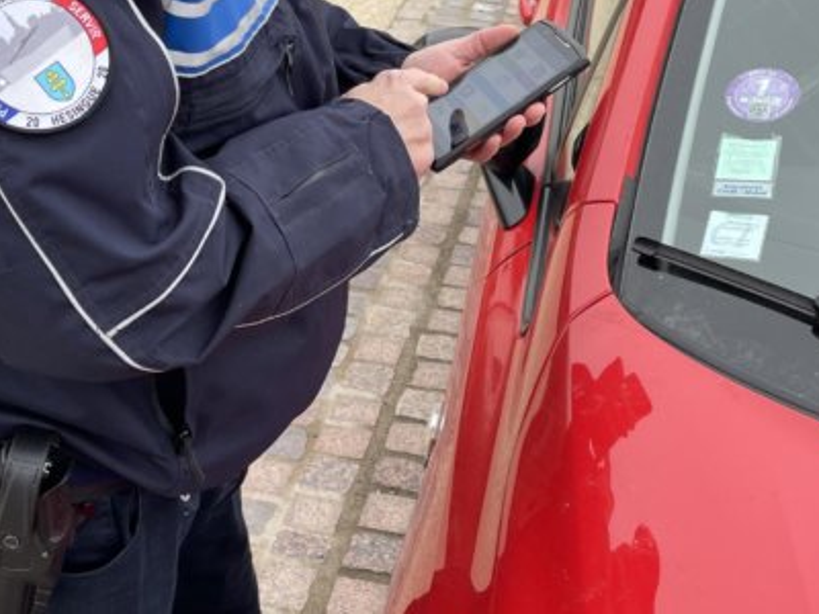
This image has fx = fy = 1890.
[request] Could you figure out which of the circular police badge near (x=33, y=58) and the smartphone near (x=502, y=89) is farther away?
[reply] the smartphone
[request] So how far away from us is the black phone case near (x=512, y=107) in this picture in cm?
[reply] 149 centimeters
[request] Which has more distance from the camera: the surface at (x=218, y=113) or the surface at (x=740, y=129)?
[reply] the surface at (x=740, y=129)
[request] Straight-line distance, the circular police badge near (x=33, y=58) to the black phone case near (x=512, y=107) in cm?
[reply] 45 centimeters
